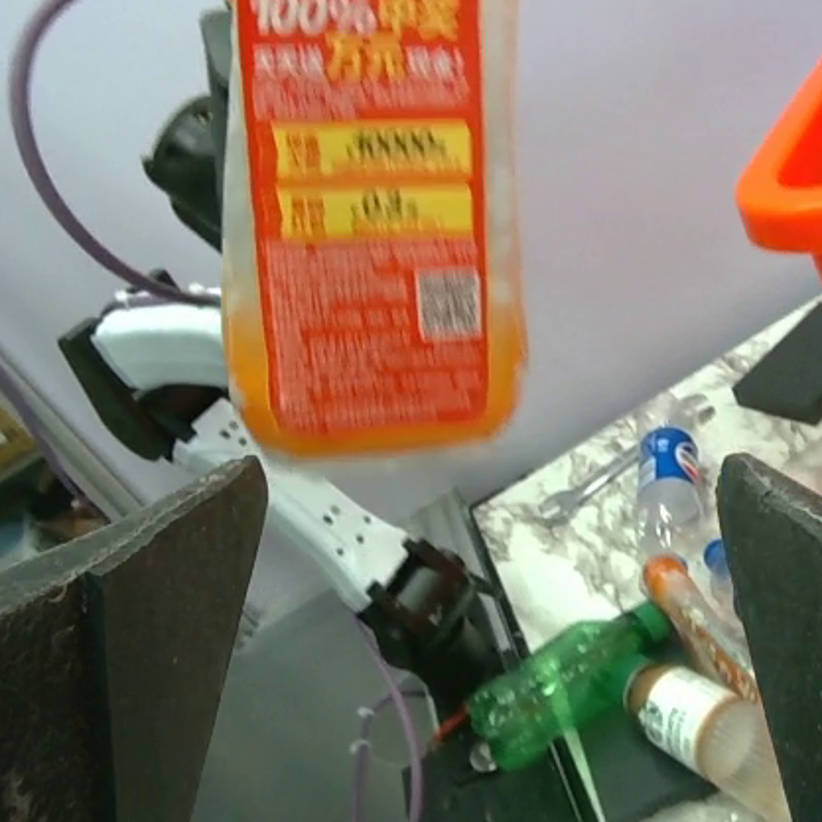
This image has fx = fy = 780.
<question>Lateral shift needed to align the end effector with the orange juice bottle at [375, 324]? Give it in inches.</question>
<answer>Probably 0.9 in to the left.</answer>
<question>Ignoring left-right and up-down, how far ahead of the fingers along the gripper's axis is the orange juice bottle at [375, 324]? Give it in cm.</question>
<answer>3.0 cm more.</answer>
